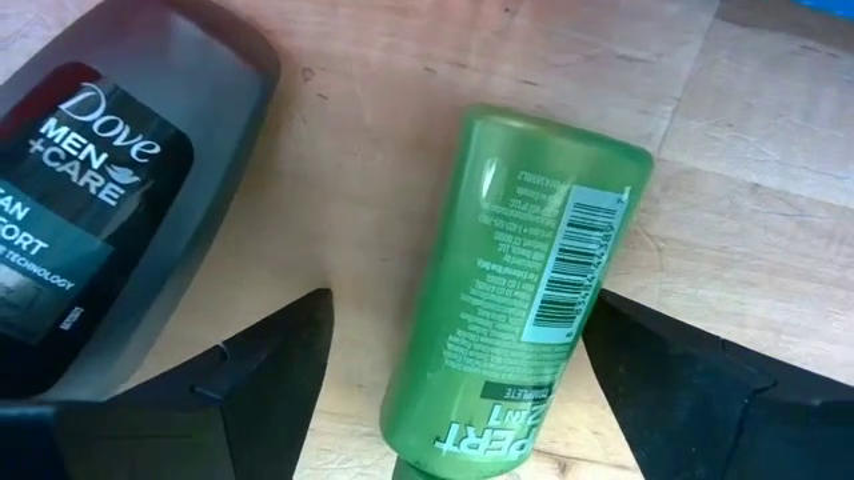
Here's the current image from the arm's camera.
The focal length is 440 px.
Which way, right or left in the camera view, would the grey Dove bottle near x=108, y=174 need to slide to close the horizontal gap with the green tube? Right
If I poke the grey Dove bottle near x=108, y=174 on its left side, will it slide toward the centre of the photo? Yes
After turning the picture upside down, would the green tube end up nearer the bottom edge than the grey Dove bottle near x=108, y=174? No
